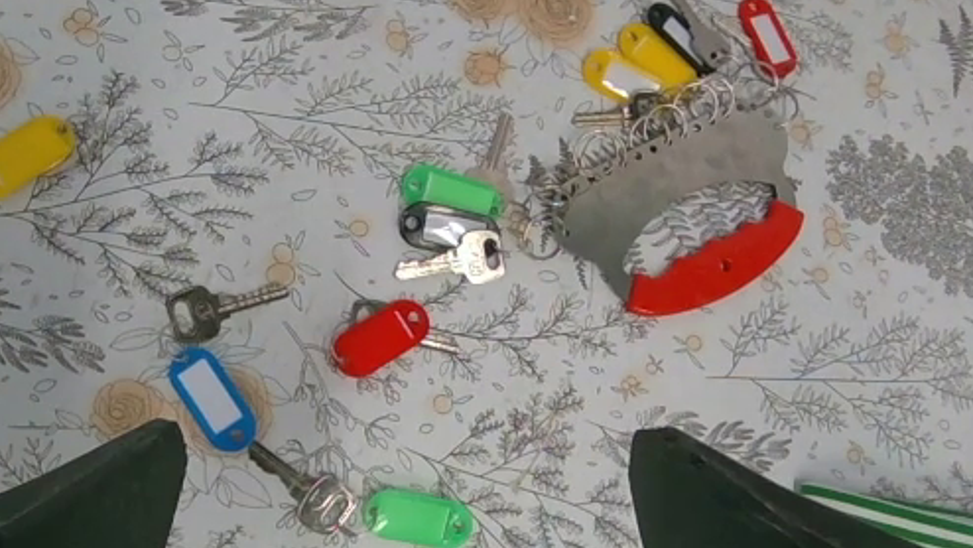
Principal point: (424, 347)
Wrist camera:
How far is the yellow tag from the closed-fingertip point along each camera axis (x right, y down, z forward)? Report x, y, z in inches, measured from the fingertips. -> (-6.5, -3.9, 6.8)
